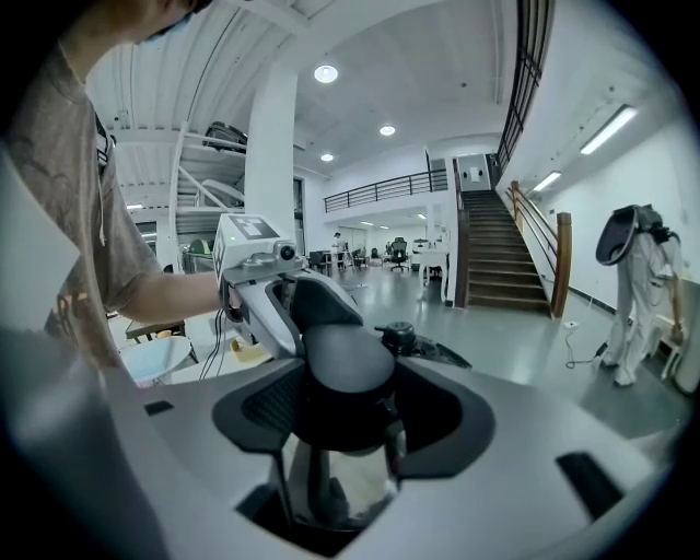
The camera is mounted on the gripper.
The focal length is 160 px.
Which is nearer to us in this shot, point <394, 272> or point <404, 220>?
point <394, 272>
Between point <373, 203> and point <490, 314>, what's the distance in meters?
5.95 metres
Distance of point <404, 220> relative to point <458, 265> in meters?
5.41 metres
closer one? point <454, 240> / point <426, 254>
point <454, 240>
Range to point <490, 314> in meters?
1.66 metres
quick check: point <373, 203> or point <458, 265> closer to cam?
point <458, 265>
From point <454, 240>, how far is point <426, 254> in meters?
0.50 metres
